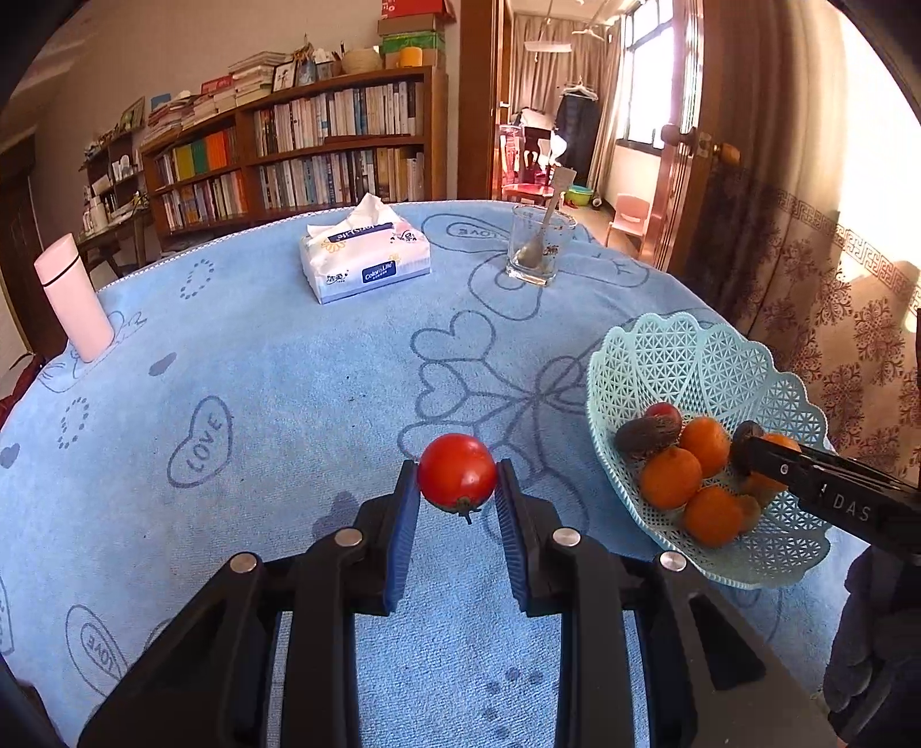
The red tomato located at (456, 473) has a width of 2.7 centimetres.
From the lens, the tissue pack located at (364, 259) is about 32.4 centimetres away.
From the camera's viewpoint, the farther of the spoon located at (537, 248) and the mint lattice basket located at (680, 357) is the spoon.
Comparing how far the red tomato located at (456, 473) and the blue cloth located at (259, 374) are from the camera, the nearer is the red tomato.
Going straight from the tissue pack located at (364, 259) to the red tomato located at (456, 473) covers 27.5 centimetres.
